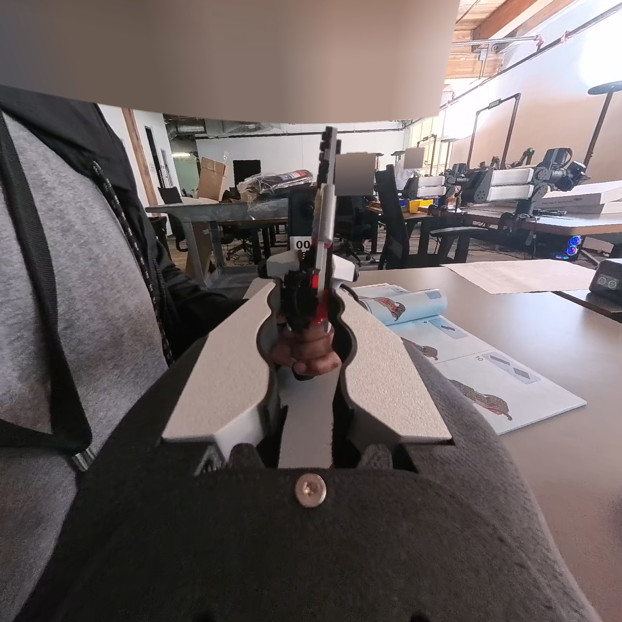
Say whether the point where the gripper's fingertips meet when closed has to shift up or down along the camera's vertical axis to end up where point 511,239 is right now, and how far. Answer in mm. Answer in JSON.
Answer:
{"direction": "up", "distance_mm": 309}

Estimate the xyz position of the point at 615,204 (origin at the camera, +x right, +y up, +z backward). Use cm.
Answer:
(135.9, 47.7, -116.5)

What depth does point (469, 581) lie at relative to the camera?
0.133ft

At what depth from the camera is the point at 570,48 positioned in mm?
3533

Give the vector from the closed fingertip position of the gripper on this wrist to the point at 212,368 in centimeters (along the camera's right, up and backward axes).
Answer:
(-2.9, -3.3, 7.2)

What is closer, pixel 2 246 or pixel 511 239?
pixel 2 246

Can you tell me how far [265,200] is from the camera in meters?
1.703

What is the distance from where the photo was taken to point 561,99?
12.060 feet

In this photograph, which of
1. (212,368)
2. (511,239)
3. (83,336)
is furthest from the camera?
(511,239)

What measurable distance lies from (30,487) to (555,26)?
6.605 m

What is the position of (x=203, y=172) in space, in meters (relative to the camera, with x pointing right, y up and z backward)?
(-0.974, 1.257, -2.374)

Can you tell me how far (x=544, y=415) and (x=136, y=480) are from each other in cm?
31.4

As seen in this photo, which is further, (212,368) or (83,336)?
(83,336)

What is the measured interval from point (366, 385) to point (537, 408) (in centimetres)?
26.5

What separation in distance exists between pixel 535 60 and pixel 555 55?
0.346 metres

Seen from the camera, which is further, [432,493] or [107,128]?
[107,128]

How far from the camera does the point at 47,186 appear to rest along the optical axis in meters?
0.155

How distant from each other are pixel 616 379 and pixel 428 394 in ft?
1.155

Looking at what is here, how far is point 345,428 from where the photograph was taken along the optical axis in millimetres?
78

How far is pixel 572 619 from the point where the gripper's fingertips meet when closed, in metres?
0.135

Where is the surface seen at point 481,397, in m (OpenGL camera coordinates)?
(0.170, -0.086, -0.260)

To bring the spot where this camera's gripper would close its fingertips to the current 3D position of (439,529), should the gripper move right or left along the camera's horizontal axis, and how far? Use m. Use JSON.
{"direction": "right", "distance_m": 0.024}

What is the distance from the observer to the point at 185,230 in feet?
5.980

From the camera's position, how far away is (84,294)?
0.172 metres

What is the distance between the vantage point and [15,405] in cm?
12.7

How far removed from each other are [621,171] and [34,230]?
5.118 m

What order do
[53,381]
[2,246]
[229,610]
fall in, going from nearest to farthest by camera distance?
[229,610] → [2,246] → [53,381]
